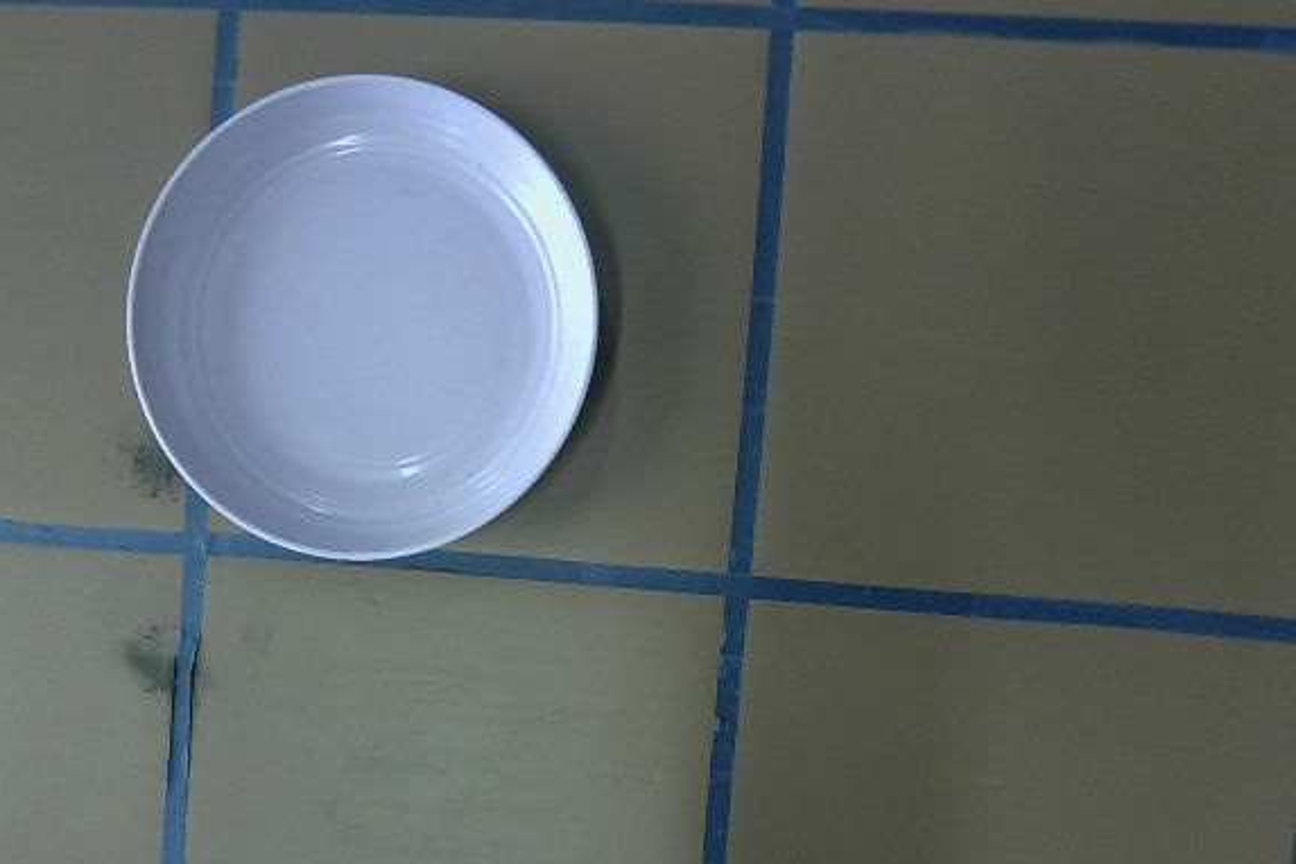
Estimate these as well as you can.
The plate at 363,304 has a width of 19.8 centimeters.
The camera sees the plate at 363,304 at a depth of 45.4 centimeters.
